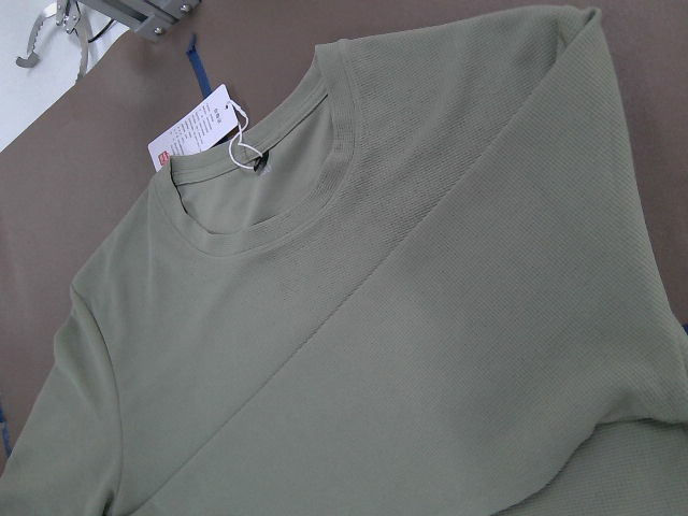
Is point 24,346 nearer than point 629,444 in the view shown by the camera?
No

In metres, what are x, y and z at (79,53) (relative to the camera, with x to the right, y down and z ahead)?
(-0.356, -0.272, 0.663)

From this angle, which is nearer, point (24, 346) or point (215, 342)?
point (215, 342)

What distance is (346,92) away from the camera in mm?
362

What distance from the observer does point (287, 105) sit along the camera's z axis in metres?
0.386

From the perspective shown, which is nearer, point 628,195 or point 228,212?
point 628,195

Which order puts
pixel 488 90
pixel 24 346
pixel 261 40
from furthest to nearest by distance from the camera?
1. pixel 24 346
2. pixel 261 40
3. pixel 488 90

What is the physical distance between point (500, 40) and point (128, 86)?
1.110 ft

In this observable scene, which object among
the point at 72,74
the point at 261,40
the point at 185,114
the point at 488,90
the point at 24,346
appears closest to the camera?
the point at 488,90

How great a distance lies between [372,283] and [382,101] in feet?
0.421

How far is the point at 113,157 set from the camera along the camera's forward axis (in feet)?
1.556

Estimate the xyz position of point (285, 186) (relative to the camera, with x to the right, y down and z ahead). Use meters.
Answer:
(-0.046, -0.054, 0.385)

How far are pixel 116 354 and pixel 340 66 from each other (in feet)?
1.083

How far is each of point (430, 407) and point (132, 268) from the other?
298mm

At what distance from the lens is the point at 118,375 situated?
1.528ft

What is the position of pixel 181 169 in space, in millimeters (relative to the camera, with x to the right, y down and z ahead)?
(-143, -76, 433)

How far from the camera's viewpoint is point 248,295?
399 millimetres

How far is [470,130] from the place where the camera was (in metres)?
0.322

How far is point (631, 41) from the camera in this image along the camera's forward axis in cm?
28.2

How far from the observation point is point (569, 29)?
0.964 ft

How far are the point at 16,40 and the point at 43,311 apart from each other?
18.05 inches

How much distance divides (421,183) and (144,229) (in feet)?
0.866

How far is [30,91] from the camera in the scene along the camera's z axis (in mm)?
708
